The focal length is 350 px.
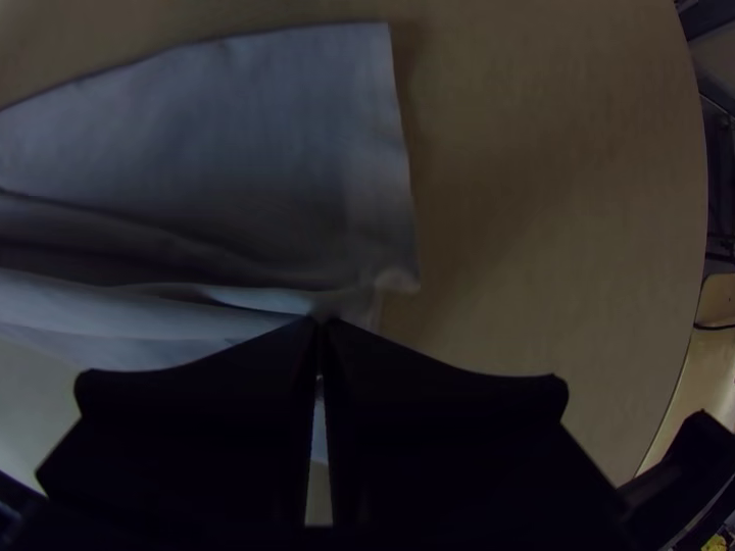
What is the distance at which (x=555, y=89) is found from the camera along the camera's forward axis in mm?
172

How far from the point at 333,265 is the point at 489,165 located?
0.10 m

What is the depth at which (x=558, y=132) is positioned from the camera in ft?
0.58

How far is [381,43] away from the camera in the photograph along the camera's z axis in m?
0.15

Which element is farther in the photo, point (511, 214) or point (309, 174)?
point (511, 214)

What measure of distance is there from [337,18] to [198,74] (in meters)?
0.09

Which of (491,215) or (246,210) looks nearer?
(246,210)

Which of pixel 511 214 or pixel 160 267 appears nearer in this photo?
pixel 160 267

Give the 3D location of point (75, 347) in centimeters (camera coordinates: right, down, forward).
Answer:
(-18.8, 5.6, 16.9)

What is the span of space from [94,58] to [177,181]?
13.2cm

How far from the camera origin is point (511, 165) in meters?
0.18

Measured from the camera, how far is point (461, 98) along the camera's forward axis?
0.17m

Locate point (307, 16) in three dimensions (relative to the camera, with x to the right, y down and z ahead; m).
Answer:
(-0.030, -0.146, 0.158)

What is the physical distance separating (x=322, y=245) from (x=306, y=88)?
8.3cm

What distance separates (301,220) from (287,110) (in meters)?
0.06

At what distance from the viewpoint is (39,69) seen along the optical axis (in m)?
0.14

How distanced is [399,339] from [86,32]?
306 millimetres

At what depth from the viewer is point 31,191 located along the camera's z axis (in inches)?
6.33

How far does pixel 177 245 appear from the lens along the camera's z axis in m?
0.16

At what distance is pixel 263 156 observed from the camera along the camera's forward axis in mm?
156

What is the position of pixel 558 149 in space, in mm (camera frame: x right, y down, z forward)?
(118, -71, 180)
